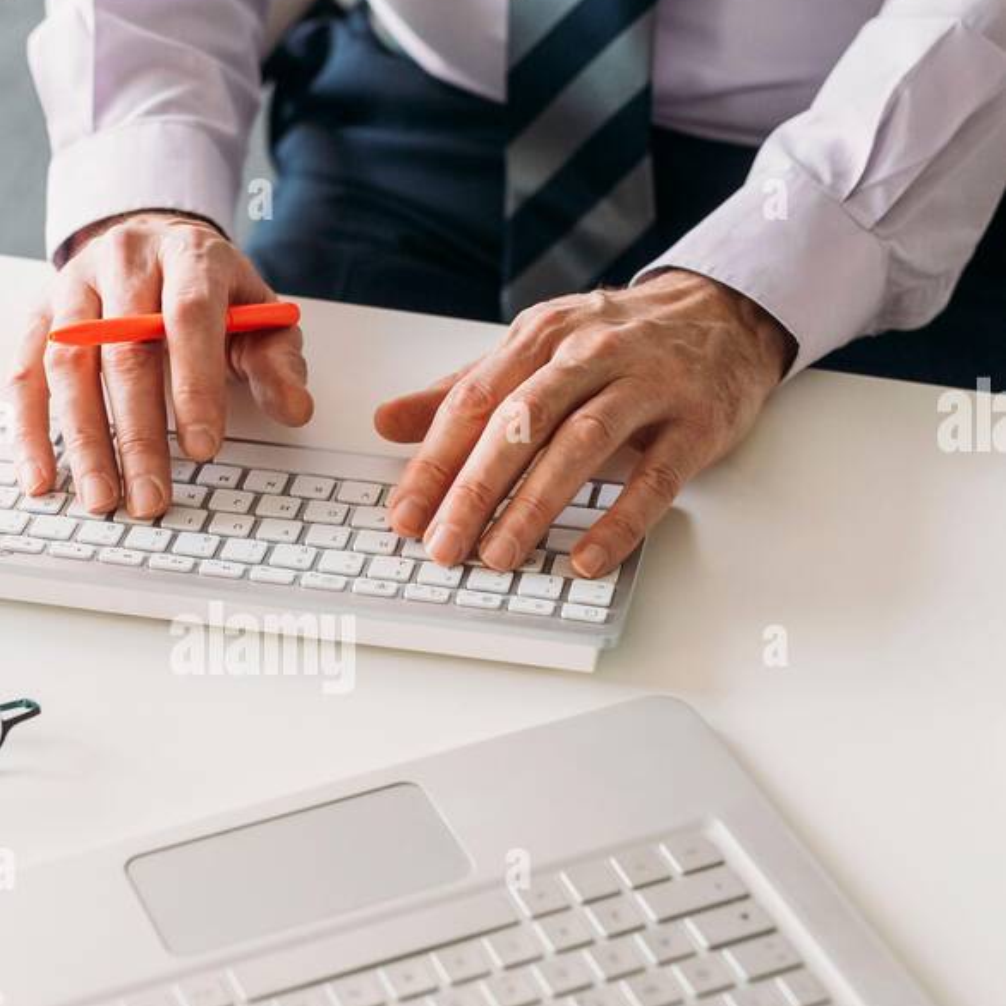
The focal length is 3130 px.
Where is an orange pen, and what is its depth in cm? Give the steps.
Pixel: (155, 325)
Edge pixels: (52, 335), (297, 313)
Apparent span = sqrt((297 - 52)^2 + (335 - 313)^2) = 246 px
Physical span ≈ 9.9 cm
Depth = focal length * physical span / apparent span = 3130 * 9.9 / 246 = 126.0 cm
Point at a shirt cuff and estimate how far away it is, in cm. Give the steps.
Pixel: (790, 258)
Edge pixels: (706, 215), (881, 309)
Apparent span = sqrt((881 - 706)^2 + (309 - 215)^2) = 199 px
Physical span ≈ 8.2 cm
Depth = focal length * physical span / apparent span = 3130 * 8.2 / 199 = 129.0 cm
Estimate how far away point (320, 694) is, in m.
1.15
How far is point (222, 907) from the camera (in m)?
1.04
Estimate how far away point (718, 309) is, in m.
1.28
